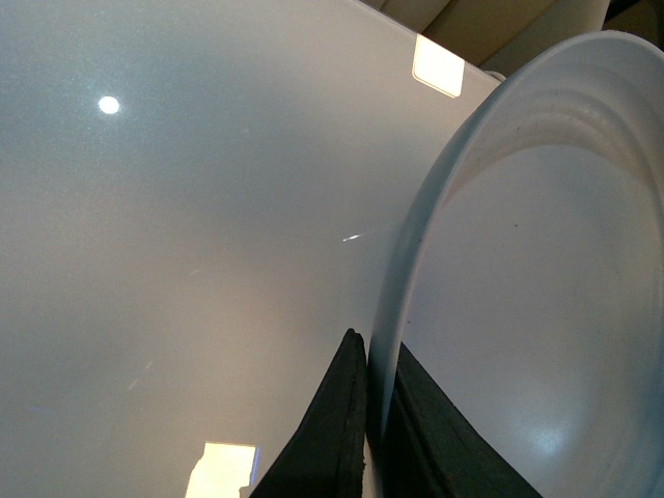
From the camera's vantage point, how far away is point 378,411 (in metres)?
0.082

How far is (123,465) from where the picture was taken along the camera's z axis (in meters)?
0.352

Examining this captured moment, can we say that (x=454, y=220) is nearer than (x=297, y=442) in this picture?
No

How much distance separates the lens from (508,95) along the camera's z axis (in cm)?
10.2

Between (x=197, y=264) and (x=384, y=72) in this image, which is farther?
(x=384, y=72)

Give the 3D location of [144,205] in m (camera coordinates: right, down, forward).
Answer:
(-0.176, -0.045, 0.389)

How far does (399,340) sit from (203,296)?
13.68 inches

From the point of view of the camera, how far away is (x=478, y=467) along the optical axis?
0.203 ft

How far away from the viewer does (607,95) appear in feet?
0.455

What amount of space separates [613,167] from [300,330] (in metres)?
0.332

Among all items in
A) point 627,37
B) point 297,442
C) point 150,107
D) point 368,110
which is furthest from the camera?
point 368,110

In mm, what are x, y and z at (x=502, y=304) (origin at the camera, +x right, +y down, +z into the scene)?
(56, 16, 133)

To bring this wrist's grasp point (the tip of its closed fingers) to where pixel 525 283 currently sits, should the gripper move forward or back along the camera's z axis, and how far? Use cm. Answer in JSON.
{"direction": "forward", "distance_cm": 3.7}

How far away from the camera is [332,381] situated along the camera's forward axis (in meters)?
0.078

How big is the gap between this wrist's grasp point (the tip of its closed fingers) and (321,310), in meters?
0.351

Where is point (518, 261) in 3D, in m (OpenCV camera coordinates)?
(0.062, 0.003, 0.136)

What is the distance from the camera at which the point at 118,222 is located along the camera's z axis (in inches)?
14.85

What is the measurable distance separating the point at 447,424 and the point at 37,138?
42.2 cm

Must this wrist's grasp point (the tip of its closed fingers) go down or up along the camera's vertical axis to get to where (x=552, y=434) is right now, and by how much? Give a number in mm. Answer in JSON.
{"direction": "down", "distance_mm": 46}

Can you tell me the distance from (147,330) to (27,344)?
91mm

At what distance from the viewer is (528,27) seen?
2.348 ft

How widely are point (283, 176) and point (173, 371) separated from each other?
0.747 feet

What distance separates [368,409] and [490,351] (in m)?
0.065

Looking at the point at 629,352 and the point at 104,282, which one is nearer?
the point at 629,352

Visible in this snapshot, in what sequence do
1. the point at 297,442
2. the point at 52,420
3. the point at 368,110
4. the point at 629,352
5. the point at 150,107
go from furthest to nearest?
the point at 368,110
the point at 150,107
the point at 52,420
the point at 629,352
the point at 297,442

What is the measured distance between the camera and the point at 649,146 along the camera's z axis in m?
0.160

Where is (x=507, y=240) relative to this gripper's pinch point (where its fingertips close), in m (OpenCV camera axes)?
(0.048, -0.026, 0.031)
